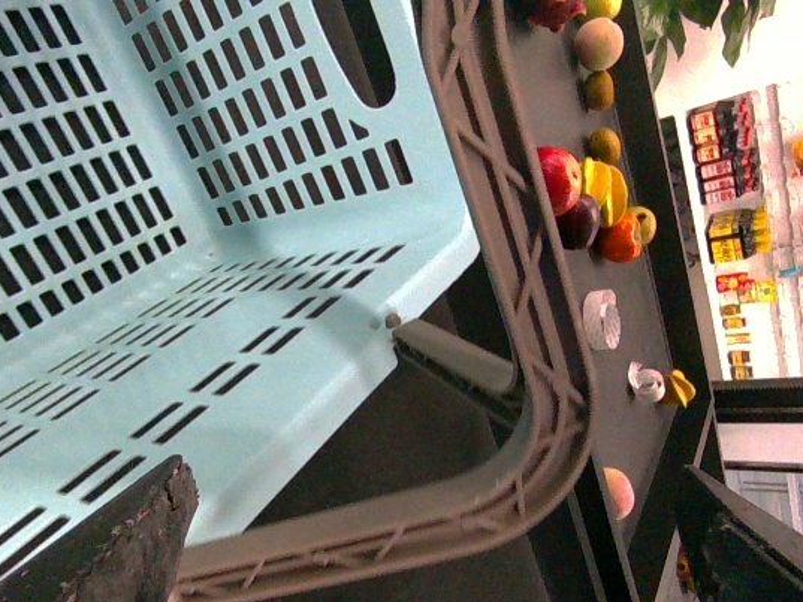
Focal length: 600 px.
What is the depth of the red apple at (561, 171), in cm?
79.0
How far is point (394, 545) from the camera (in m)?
0.130
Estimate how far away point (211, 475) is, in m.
0.181
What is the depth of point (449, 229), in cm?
31.7
